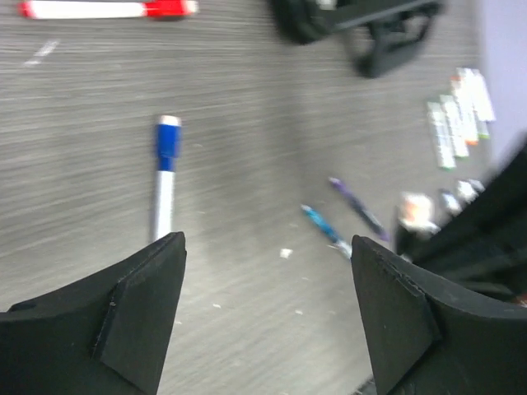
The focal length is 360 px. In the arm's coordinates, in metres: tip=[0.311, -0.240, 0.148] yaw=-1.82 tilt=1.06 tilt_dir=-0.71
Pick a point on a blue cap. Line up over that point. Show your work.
Blue cap: pixel (167, 131)
Where the gripper would land: (151, 228)
Error right in the image ≈ 0.006 m
Error up in the image ≈ 0.070 m
Image right, in the arm's axes = (cos(yaw), sin(yaw)) = (cos(-1.82), sin(-1.82)) = (-0.247, -0.969)
Image up, in the arm's axes = (-sin(yaw), cos(yaw)) = (0.969, -0.247)
Move = error right × image right + error up × image up = 0.006 × (-0.247, -0.969) + 0.070 × (0.969, -0.247) = (0.066, -0.023) m
Target = tip + move = (0.311, -0.240) + (0.066, -0.023) = (0.377, -0.263) m
Length of the move = √(0.066² + (-0.023)²) = 0.070 m
Lined up before the move (within 0.02 m)? 0.070 ≥ 0.02, so no
